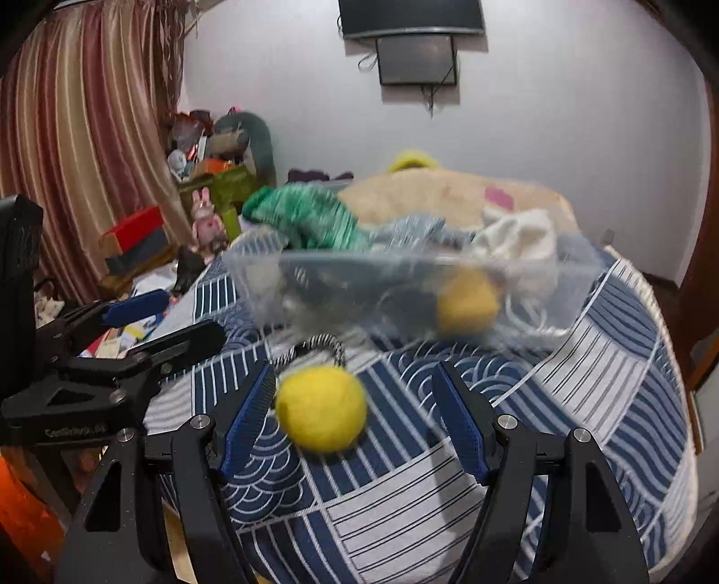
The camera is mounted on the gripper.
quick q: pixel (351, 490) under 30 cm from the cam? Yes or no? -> Yes
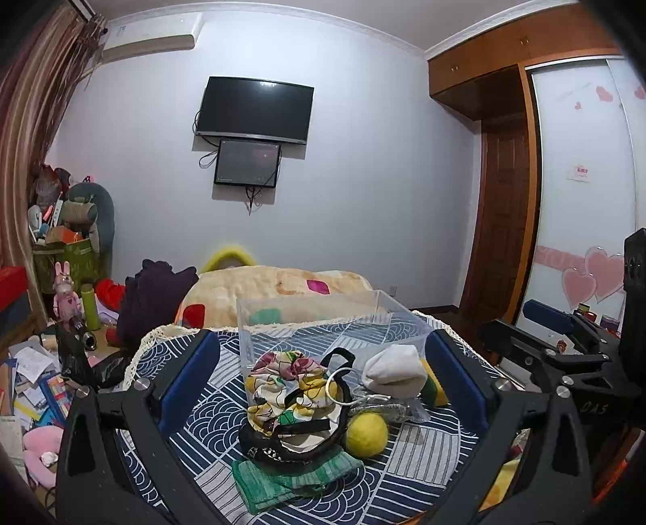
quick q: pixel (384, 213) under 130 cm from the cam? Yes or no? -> No
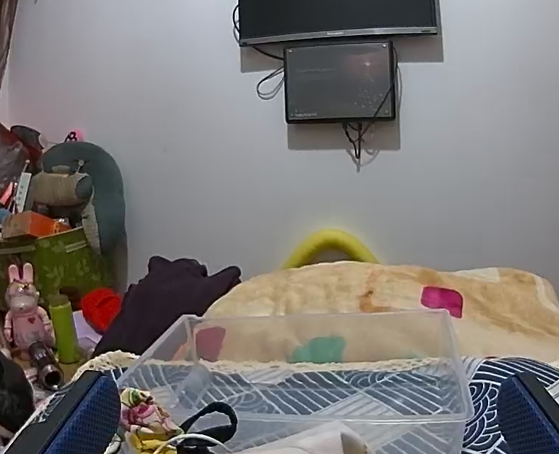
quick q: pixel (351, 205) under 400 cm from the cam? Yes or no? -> Yes
